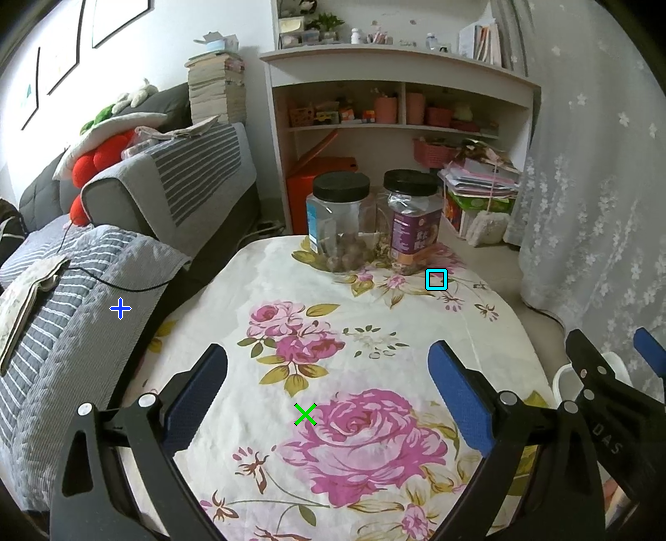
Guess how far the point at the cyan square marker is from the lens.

Around 43.3 centimeters

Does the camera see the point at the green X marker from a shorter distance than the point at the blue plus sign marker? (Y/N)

Y

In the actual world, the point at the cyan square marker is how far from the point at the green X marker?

Around 31.6 centimeters

